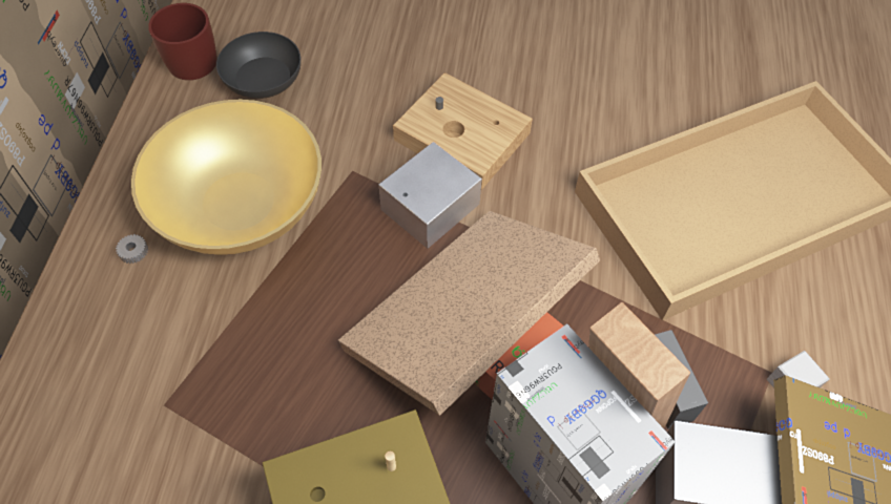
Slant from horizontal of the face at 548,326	0 deg
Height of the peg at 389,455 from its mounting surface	0.9 inches
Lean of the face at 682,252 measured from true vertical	90 deg
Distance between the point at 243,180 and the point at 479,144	8.4 inches
